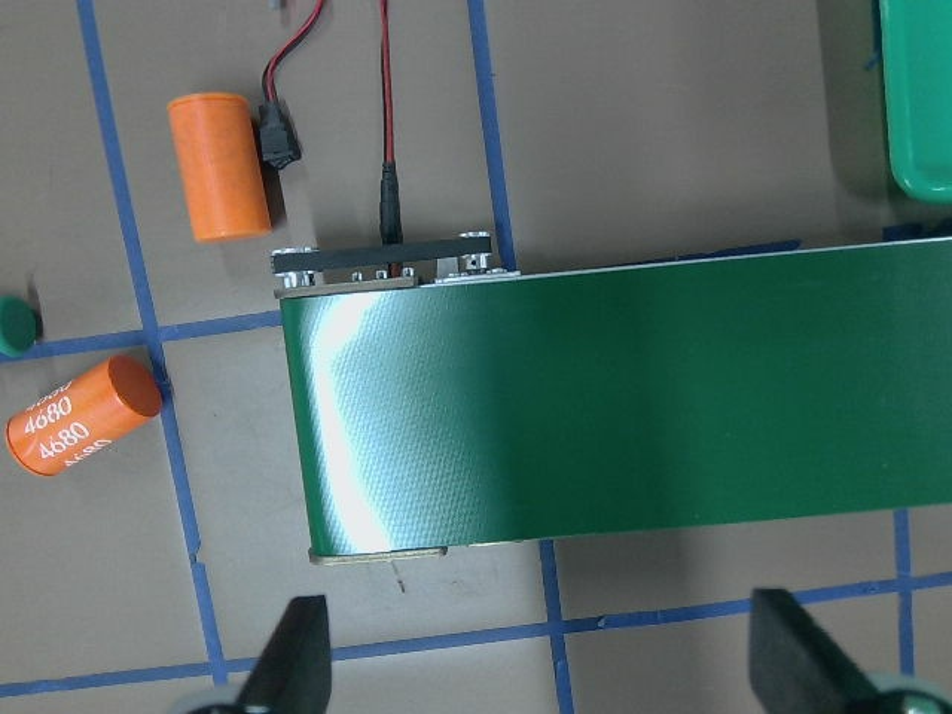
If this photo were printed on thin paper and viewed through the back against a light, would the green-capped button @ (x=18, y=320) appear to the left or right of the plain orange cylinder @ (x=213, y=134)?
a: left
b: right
b
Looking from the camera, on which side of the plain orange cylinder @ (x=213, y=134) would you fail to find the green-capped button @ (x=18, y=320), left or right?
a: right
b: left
a
